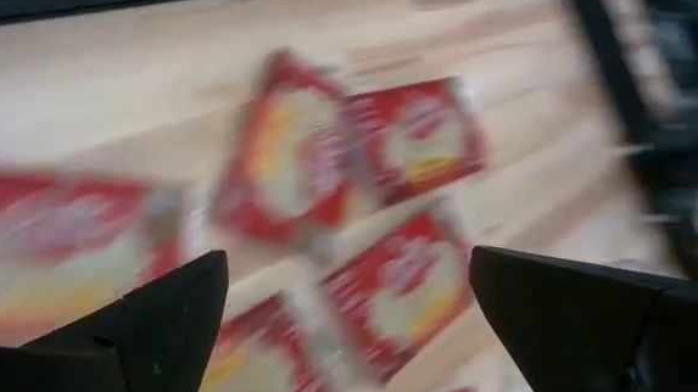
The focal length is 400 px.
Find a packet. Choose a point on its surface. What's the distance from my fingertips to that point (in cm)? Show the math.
Where the fingertips would meet: at (348, 267), depth ≈ 11.0 cm
Packet: at (414, 128), depth ≈ 39.5 cm
Ahead = object depth − fingertip depth = 39.5 − 11.0 = 28.5 cm
Right of the fingertips ≈ 9.3 cm
Down from the fingertips ≈ -9.0 cm
Distance = √(ahead² + right² + down²) = √(28.5² + 9.3² + (-9.0)²) = 31.3 cm
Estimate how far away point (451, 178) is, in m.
0.405
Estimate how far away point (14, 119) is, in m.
0.253
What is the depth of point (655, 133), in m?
0.587
